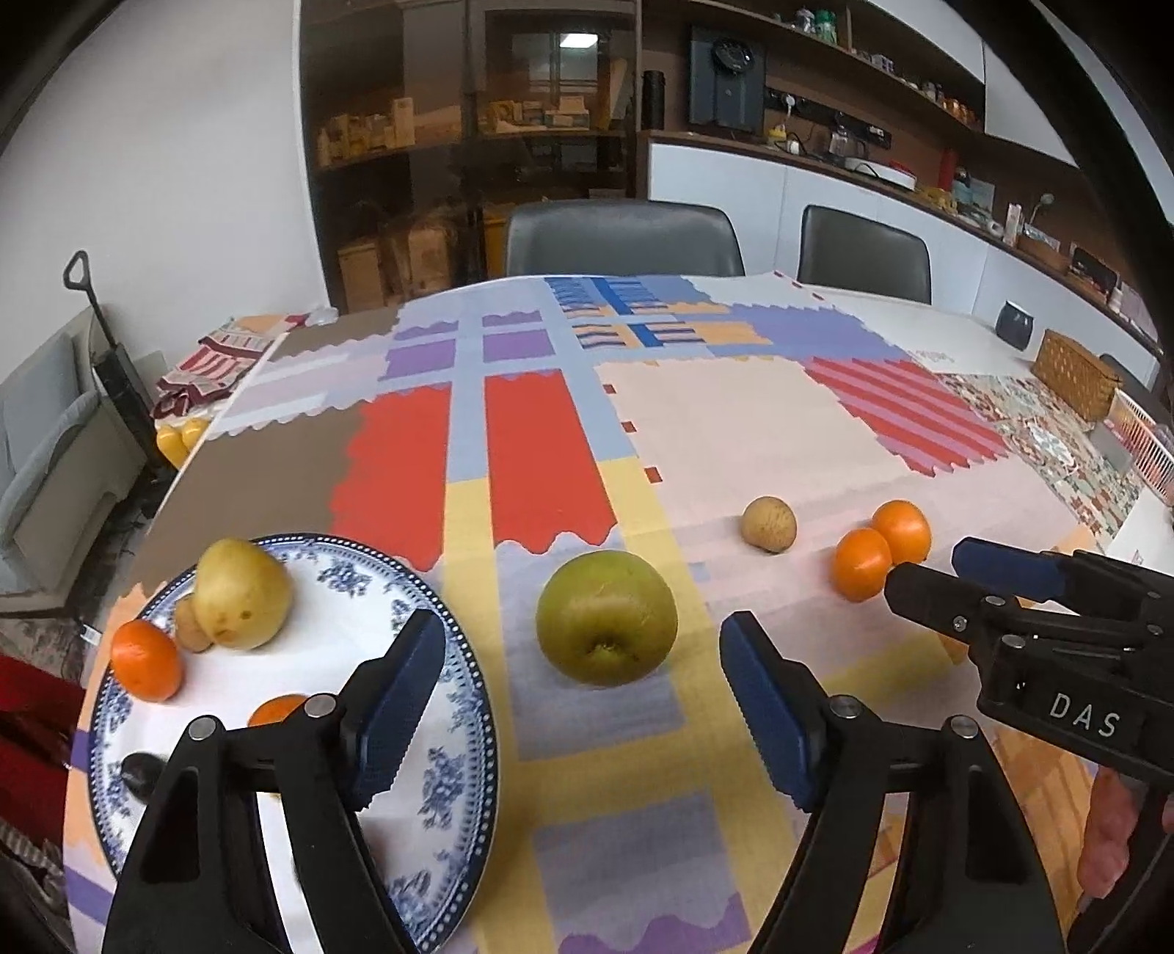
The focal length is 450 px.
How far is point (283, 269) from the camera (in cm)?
109.5
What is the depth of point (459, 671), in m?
0.15
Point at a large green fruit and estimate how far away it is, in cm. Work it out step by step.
Position in the image: (605, 621)
Endpoints: (536, 618), (677, 618)
Size in the image = 677 - 536 = 141 px
True size ≈ 4.7 cm
Distance from the camera = focal length · true size / size in the image = 450 · 4.7 / 141 = 15.0 cm
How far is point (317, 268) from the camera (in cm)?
91.3
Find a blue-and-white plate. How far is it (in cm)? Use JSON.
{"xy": [430, 829], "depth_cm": 10.8}
